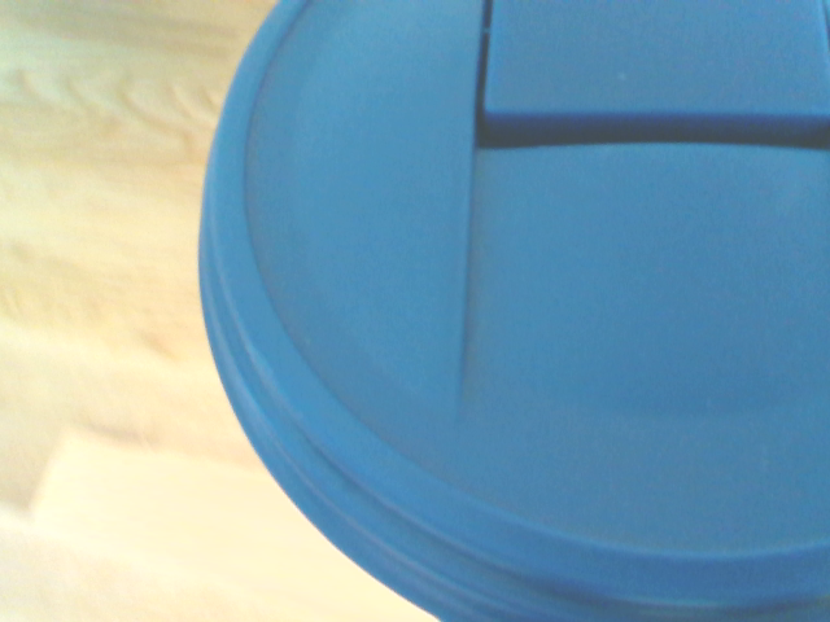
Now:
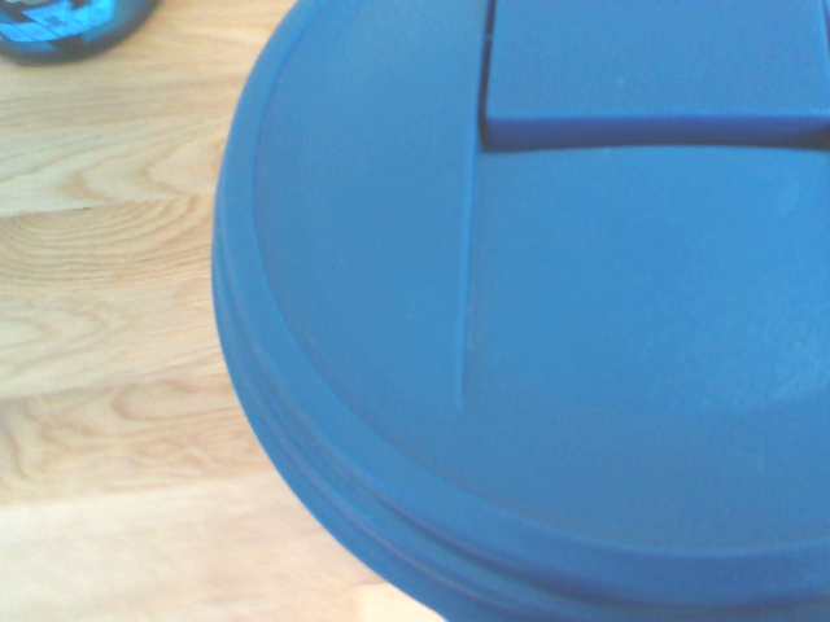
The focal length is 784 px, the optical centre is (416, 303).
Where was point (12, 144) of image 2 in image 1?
out of view
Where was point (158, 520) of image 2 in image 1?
out of view
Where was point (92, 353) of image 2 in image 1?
out of view
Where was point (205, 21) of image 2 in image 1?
out of view
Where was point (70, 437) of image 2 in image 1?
out of view
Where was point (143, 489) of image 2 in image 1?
out of view
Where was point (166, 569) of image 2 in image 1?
out of view
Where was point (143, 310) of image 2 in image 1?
[23, 187]
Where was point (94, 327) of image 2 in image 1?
out of view
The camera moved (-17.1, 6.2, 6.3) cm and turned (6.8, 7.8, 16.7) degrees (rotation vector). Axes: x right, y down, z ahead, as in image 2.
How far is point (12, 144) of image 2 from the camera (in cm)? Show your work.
Same point in image 1: out of view, so can't triangulate
Estimated depth ≈ 43.6 cm
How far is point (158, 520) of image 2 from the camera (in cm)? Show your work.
Same point in image 1: out of view, so can't triangulate
Estimated depth ≈ 33.8 cm
